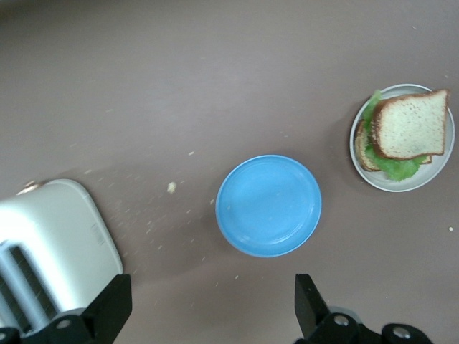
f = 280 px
1. Which is narrower when measured in real life, the blue plate near [268, 207] or the bread slice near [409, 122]?
1: the blue plate
2: the bread slice
2: the bread slice
2. The blue plate near [268, 207] stays where it is. Does the bread slice need to move up or down in the image to get there?
1: up
2: down
2: down
3. Taking the blue plate near [268, 207] as the fixed target, in which direction, right or left, must the bread slice travel within the frame?
1: right
2: left
2: left
